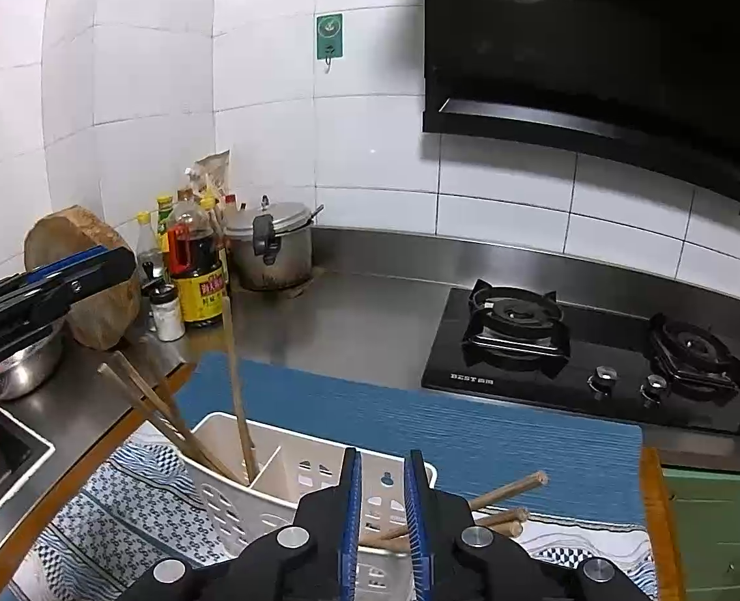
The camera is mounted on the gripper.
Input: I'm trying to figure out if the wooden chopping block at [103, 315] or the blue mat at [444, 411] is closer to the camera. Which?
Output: the blue mat
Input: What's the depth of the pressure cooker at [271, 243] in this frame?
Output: 815 millimeters
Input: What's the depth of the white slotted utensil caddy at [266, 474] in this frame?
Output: 290 millimeters
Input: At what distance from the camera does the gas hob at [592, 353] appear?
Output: 717 millimeters
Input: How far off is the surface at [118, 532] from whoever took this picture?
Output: 325 millimeters
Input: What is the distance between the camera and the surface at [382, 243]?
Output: 1045 millimeters
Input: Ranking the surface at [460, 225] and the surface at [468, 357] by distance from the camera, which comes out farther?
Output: the surface at [460, 225]
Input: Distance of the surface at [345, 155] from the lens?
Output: 1000 millimeters
